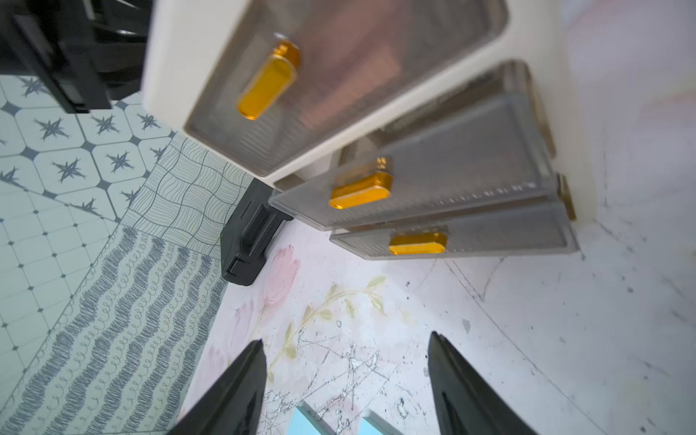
**If the gold handle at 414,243 were moved to the opposite side of the gripper, would it then be to the right of the gripper from the camera's view?**
No.

**If air were blown at the bottom drawer at 523,230 from the photo's middle outward, which way would the bottom drawer at 523,230 be pushed, left or right?**
Right.

**Could a small leftward step, from the camera's view, help line the gripper up with the gold handle?**
No.

